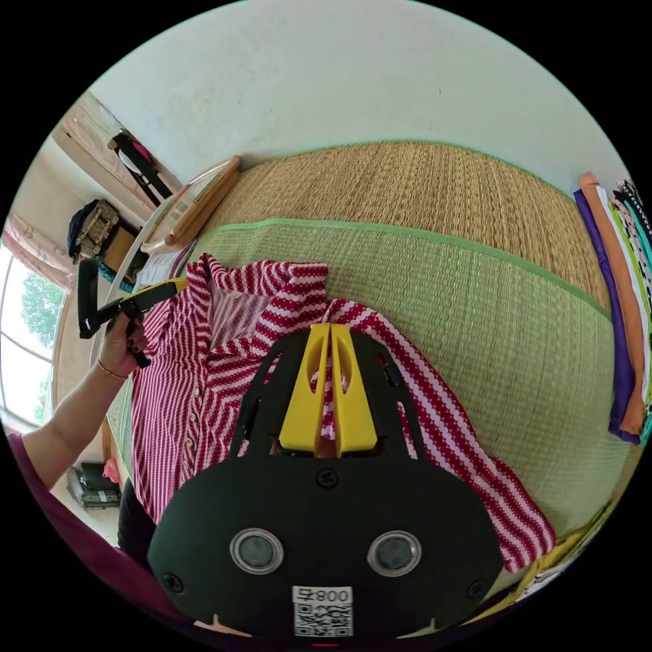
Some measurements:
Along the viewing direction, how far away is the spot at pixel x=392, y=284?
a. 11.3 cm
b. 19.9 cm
b
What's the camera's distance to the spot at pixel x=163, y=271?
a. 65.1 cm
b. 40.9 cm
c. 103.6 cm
b
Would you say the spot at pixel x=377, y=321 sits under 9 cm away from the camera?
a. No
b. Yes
a
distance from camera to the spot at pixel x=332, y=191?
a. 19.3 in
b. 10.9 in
b
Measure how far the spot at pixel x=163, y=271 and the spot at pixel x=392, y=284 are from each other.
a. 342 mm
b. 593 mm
b
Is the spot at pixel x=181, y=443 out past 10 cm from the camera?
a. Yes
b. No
a
